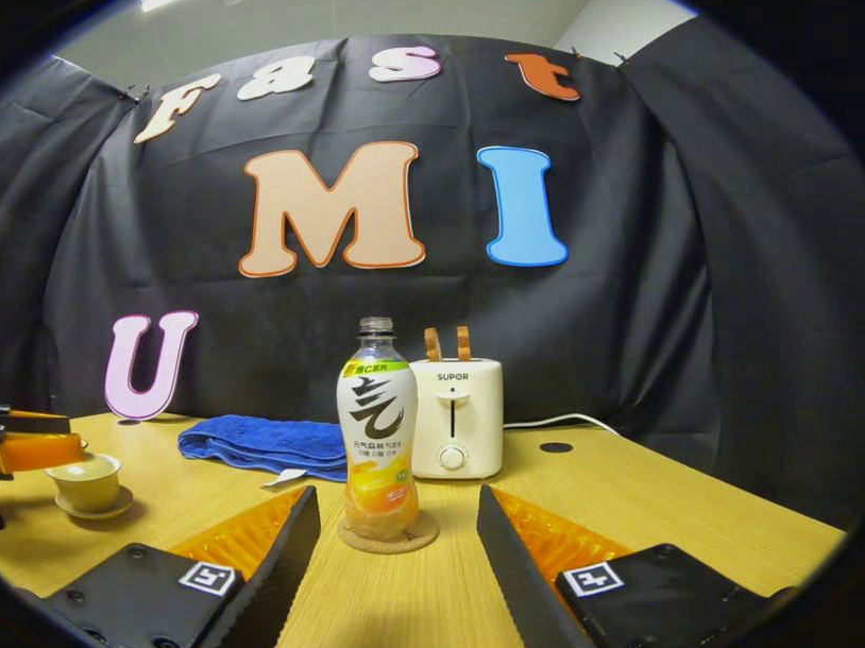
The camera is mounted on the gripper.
**Question:** versus the white toaster at (460, 410), is the round cork coaster at (422, 532) farther or closer in camera depth?
**Answer:** closer

**Question:** Compared with 8 centimetres, is the bottle at (375, 389) narrower? True or false?
**Answer:** true

**Question:** Is the white toaster at (460, 410) supposed to come closer to the camera or go farther from the camera to get to the bottle at (375, 389)?
**Answer:** closer

**Question:** If the robot picked up the white toaster at (460, 410) and carried it over to the round cork coaster at (422, 532), would it move up or down in the image?
**Answer:** down

